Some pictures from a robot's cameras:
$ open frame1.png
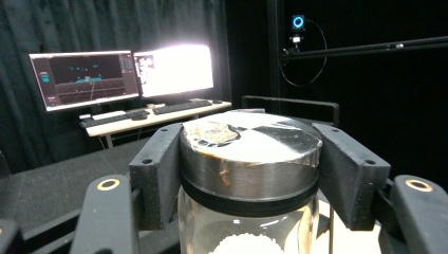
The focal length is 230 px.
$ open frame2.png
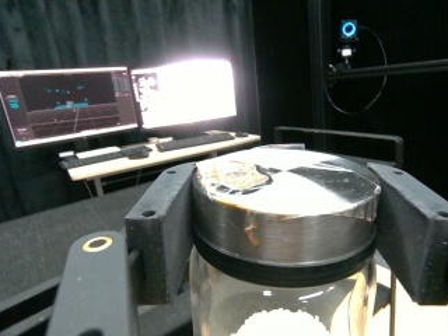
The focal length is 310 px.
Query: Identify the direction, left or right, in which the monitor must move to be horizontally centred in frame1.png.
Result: right
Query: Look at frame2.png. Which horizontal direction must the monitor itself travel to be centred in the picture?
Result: right
